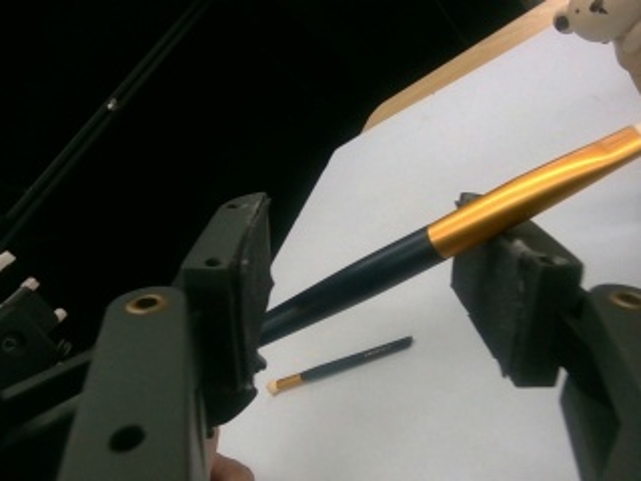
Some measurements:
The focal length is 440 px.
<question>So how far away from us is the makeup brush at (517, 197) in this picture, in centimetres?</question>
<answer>around 8 centimetres</answer>
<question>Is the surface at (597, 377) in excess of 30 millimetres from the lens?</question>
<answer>yes</answer>
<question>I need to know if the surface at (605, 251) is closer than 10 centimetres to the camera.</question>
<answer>no</answer>
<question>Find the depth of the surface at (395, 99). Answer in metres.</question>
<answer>around 0.63 metres</answer>
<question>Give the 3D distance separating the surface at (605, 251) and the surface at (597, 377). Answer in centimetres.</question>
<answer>around 16 centimetres</answer>
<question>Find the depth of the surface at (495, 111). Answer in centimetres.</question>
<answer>around 35 centimetres</answer>
